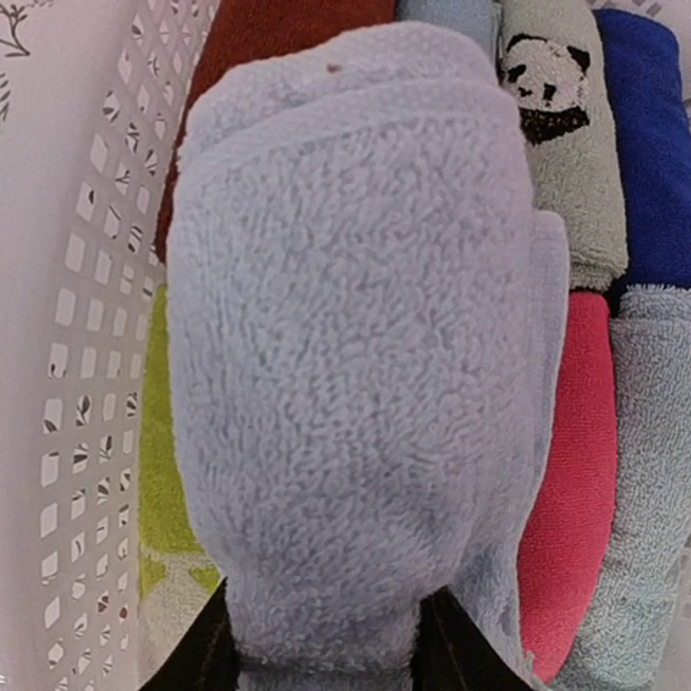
Which side of the panda do I put my fingers on to slide it closer to the gripper, right or left, in the camera view? right
Sweeping sideways from the photo's centre, which direction gets you to the panda before you hit the edge, left or right? right
